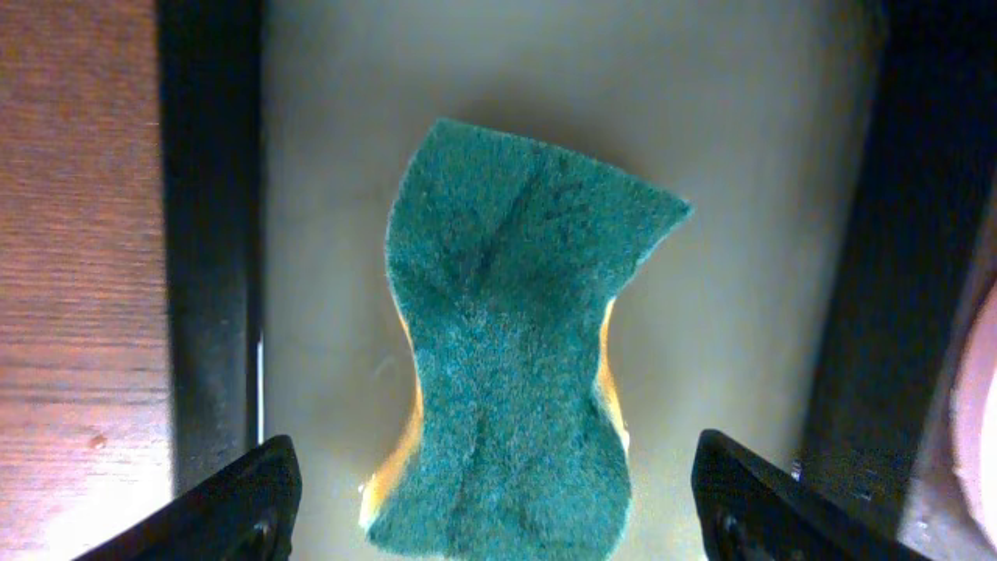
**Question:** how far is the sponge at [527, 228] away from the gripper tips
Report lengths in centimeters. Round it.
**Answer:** 5 centimeters

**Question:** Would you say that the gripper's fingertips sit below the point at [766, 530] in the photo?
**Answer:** no

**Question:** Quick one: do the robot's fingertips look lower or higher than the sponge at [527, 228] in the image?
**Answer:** lower

